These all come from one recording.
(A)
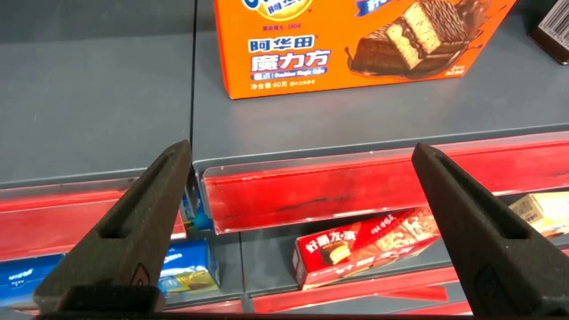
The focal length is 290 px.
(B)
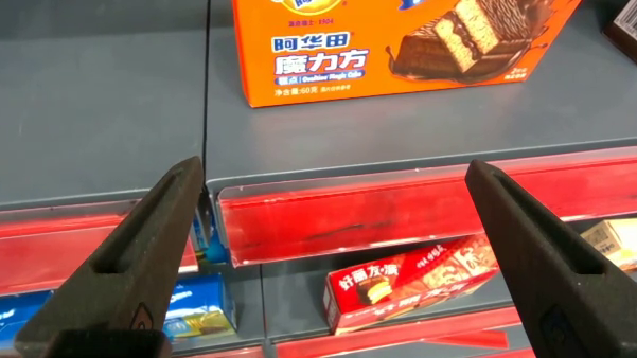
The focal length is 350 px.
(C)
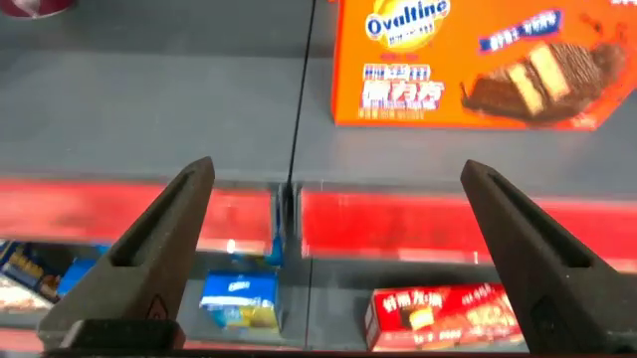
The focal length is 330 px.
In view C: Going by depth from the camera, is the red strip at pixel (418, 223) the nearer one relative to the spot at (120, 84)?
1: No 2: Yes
2
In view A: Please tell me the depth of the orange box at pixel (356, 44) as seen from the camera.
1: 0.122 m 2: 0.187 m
2
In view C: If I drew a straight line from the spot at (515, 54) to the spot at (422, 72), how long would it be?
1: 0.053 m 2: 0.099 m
1
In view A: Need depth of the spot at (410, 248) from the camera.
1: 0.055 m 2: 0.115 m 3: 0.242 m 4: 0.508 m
4
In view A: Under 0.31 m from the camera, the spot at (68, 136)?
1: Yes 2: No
1
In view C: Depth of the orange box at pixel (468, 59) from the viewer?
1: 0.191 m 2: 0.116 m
1
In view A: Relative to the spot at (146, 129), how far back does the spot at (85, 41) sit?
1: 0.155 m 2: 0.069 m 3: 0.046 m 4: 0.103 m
3
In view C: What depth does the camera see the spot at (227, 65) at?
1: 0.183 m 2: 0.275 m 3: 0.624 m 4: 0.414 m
2
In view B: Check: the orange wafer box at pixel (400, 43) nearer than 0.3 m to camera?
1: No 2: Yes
2
